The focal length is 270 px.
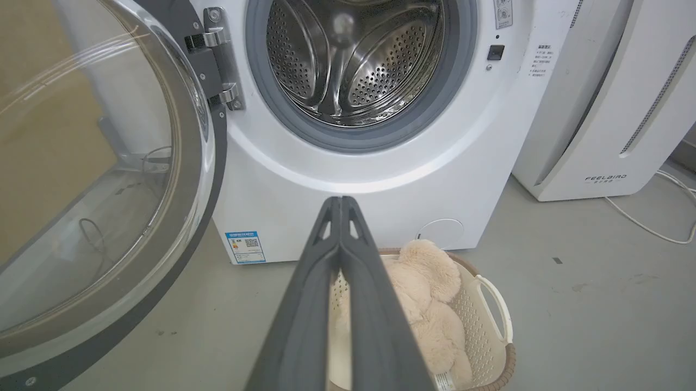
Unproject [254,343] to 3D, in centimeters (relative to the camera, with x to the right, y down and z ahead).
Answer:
(-18.0, 30.9, 52.5)

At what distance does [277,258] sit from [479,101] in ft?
1.762

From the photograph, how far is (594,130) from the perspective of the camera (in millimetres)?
656

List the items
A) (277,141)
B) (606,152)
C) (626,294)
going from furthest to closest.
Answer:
(606,152), (626,294), (277,141)

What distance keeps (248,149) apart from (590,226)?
3.163 feet

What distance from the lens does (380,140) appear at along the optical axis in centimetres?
48.5

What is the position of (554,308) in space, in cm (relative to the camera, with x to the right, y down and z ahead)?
(46.8, 26.5, 57.0)

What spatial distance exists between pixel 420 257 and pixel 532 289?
35.3 centimetres

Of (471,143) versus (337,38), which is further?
(337,38)

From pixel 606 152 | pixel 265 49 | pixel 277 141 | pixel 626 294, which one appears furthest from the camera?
pixel 606 152

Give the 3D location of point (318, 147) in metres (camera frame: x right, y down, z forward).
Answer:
(-0.048, -0.076, 0.486)

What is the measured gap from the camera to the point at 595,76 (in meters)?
0.609

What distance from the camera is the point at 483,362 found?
40.2 cm

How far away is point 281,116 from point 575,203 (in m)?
0.960

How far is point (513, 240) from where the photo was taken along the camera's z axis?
0.730m

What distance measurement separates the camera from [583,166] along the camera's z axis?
0.736m

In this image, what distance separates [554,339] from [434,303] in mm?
299

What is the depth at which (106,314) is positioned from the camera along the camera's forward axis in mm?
219

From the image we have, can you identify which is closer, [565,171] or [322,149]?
[322,149]

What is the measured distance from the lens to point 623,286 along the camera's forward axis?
601 mm

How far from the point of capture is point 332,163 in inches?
19.82

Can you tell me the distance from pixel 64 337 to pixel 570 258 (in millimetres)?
943
